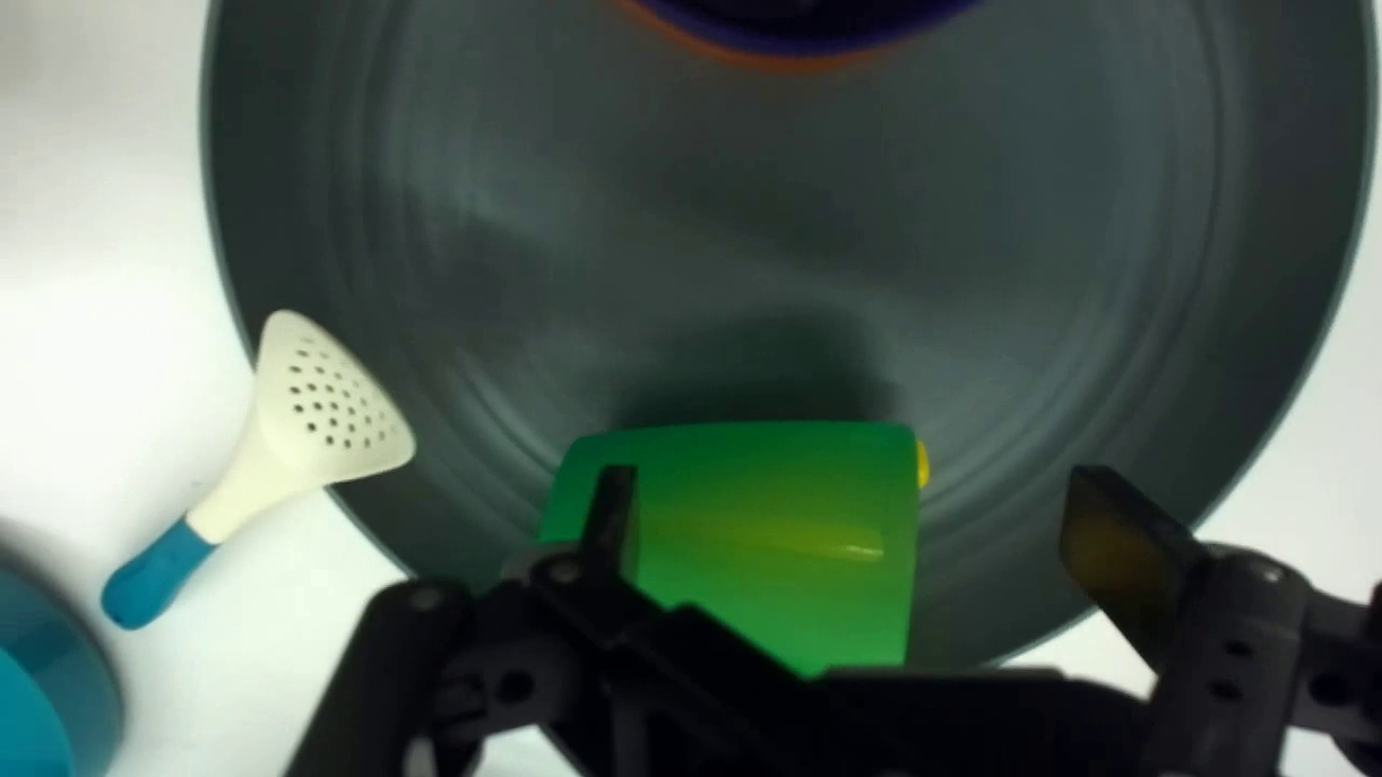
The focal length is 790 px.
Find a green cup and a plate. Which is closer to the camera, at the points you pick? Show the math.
Green cup: at (744, 517), depth: about 17.1 cm
Plate: at (702, 217), depth: about 20.6 cm
Compare the depths: 17.1 < 20.6
Closer to the camera: green cup
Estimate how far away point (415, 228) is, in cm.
20.5
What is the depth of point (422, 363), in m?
0.214
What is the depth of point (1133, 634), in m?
0.134
